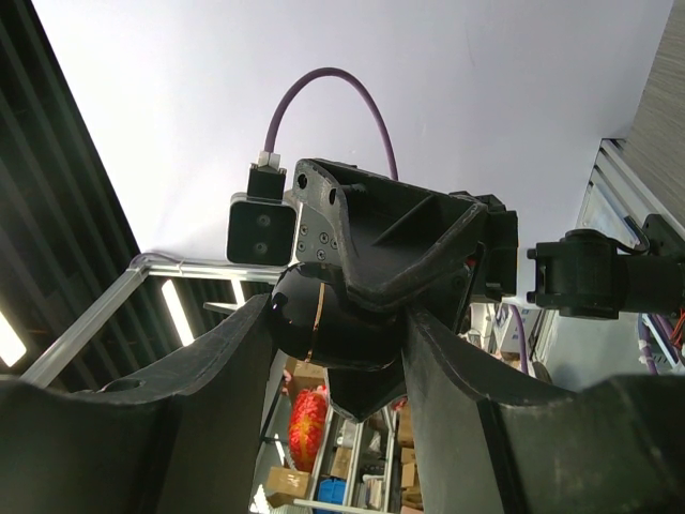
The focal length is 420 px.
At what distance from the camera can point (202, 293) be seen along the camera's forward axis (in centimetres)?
355.7

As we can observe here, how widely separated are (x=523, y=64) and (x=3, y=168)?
84.53 inches

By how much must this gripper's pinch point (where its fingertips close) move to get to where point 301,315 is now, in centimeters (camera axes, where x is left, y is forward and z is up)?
(1.0, -2.5, 0.1)

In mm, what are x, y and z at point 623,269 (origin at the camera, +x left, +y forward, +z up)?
(-284, 421, -13)

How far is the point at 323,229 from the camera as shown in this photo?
0.766ft

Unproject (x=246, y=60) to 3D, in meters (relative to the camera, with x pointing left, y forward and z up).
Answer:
(0.157, 0.670, 0.315)

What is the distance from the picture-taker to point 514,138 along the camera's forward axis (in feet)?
2.21

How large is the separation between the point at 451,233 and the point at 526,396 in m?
0.10

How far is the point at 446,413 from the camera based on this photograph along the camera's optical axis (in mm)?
79

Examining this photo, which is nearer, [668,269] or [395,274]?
[395,274]

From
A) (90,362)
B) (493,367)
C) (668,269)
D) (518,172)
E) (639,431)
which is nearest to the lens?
(639,431)

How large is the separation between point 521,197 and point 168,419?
0.76m

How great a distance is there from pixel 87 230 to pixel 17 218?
32.0 cm

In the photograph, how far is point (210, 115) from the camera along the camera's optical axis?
0.73 meters

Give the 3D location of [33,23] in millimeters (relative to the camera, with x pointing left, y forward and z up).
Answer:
(1354, 1814, 1019)

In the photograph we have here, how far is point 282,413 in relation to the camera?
448.8 centimetres

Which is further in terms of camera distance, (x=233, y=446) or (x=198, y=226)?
(x=198, y=226)

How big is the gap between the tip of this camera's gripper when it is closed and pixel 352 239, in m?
0.03

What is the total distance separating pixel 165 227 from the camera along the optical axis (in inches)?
35.50

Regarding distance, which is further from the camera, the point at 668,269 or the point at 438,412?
the point at 668,269

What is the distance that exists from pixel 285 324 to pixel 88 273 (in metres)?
2.56

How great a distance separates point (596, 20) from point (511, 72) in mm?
119

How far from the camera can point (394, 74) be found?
64.7cm

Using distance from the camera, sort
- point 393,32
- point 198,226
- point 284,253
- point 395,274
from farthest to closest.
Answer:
point 198,226 > point 393,32 > point 284,253 > point 395,274

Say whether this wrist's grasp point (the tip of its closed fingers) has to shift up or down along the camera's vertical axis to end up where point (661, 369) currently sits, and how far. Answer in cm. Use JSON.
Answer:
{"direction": "down", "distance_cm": 11.0}

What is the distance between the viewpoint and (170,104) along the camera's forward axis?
735mm

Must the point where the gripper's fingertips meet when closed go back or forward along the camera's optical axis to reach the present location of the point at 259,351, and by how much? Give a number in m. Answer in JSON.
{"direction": "back", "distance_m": 0.031}
